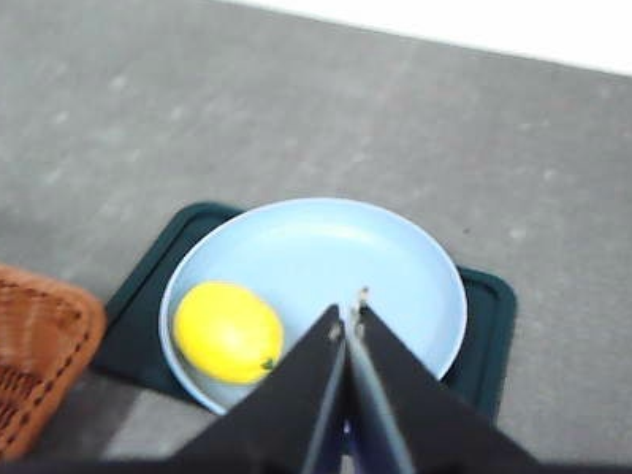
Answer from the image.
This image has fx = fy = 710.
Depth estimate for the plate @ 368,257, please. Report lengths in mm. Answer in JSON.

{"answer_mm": 525}

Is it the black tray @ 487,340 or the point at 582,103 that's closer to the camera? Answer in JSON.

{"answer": "black tray @ 487,340"}

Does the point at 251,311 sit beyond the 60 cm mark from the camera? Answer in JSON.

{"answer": false}

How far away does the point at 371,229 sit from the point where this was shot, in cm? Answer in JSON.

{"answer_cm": 53.2}

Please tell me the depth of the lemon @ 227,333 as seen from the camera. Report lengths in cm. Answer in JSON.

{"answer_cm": 42.4}

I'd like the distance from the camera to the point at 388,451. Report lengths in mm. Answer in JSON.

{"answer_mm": 90}

